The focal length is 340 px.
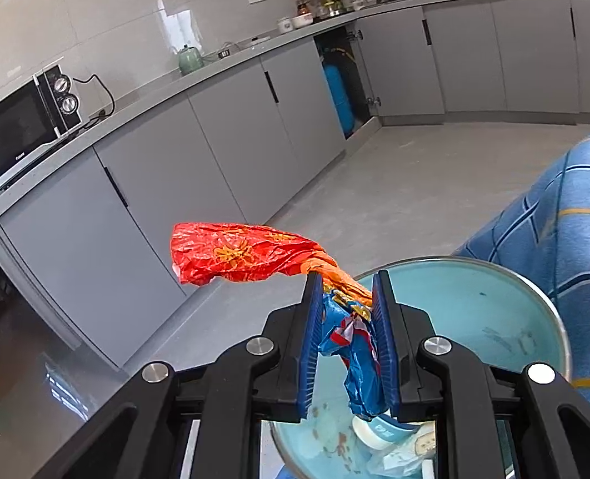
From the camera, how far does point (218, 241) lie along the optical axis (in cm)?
15.8

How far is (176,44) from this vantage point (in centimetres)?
155.0

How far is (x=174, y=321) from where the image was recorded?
1.258 meters

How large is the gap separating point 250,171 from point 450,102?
1.237 meters

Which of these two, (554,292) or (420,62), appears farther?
(420,62)

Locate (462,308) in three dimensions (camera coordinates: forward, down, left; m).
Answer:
(0.299, 0.071, -0.158)

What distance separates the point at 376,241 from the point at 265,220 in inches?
19.95

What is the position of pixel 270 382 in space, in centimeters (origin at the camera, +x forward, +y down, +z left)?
(7.6, 3.4, 0.7)

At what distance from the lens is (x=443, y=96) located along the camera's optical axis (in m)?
1.727

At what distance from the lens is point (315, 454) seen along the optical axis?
24.0 centimetres

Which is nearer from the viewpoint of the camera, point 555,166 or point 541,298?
point 541,298

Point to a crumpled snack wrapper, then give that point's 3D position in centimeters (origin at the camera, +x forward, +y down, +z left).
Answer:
(245, 251), at (15.7, 0.6, 2.3)

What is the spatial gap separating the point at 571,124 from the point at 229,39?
204.9 centimetres

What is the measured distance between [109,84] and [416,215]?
5.023ft

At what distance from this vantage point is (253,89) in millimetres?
1319

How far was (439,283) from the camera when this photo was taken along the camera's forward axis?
294 mm

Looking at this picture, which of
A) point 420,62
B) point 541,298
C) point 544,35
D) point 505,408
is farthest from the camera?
point 420,62

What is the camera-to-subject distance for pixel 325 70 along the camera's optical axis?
68.29 inches
